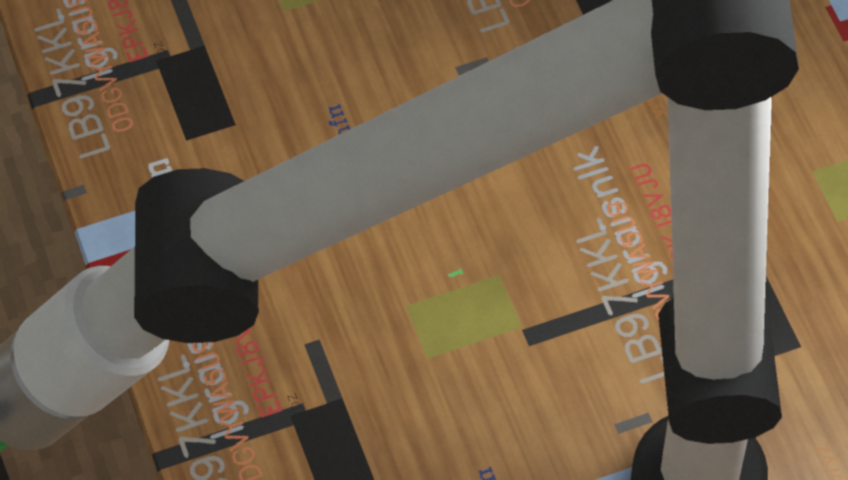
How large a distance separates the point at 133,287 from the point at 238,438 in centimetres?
29.5

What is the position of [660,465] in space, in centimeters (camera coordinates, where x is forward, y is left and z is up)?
(146.8, -13.2, -12.6)

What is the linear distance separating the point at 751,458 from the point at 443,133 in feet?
1.376

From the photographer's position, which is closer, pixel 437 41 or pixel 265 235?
pixel 265 235

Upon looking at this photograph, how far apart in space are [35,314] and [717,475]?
15.11 inches

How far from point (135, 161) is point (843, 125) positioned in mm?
437

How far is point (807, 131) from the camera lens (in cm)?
161.5

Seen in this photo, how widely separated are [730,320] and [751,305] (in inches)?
0.50

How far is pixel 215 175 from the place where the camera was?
1.230m

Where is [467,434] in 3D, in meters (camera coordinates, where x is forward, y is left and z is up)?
(1.518, -0.025, -0.113)

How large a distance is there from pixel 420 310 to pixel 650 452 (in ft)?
0.570

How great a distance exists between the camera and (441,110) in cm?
112.8

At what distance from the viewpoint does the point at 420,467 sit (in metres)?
1.508

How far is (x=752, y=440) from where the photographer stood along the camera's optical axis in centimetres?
147.5

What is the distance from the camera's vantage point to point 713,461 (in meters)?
1.408

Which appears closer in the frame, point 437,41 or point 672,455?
point 672,455

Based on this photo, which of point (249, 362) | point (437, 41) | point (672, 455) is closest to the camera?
point (672, 455)

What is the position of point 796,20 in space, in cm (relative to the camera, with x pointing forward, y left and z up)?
(165.6, -23.5, 13.9)

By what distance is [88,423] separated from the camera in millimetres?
2426

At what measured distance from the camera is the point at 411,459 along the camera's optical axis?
1.510 m

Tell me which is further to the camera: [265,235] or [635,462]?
[635,462]

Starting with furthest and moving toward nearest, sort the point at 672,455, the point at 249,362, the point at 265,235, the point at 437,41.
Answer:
the point at 437,41 > the point at 249,362 > the point at 672,455 > the point at 265,235

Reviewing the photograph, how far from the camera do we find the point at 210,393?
5.030 feet
